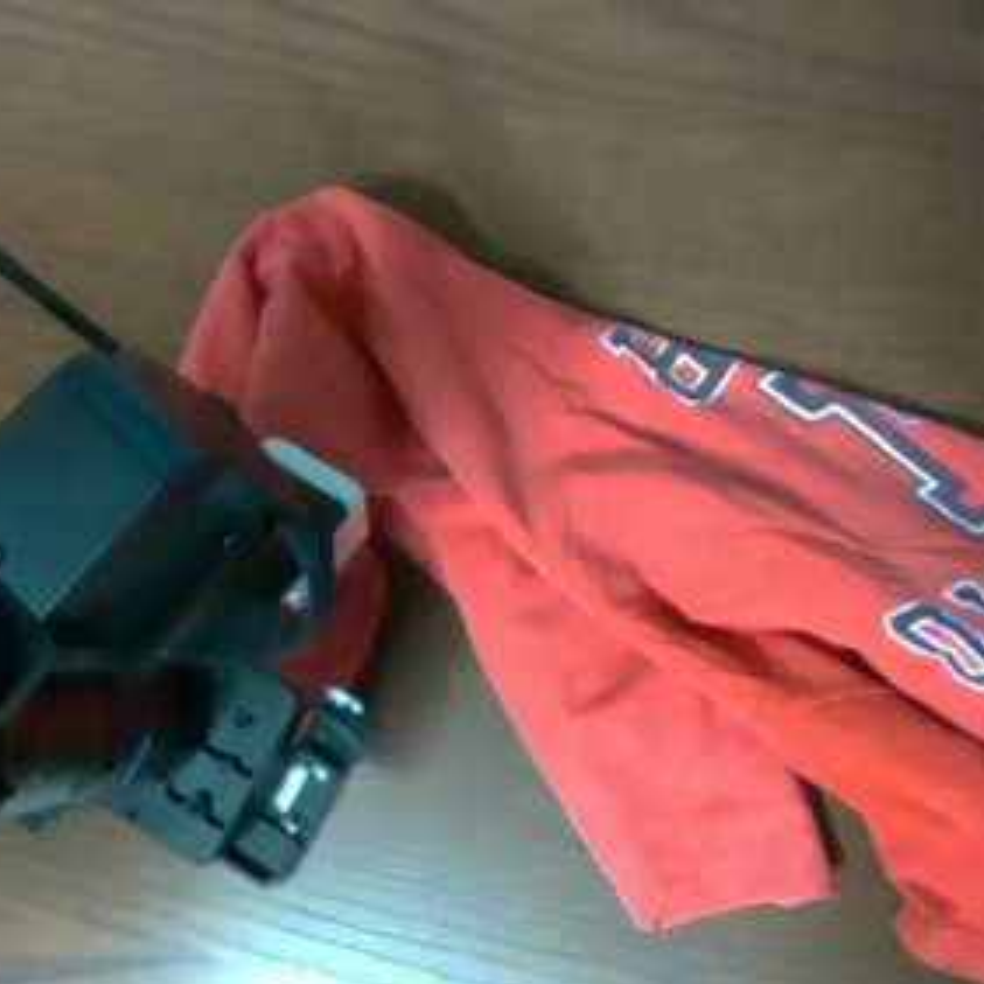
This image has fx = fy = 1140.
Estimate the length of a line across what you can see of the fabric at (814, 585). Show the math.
Physical span ≈ 19.9 cm
Endpoints: (739, 905), (858, 401)
Apparent span = √((858 - 739)² + (905 - 401)²) = 518 px
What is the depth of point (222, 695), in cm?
34.6
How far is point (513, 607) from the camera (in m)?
0.43
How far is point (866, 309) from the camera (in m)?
0.46
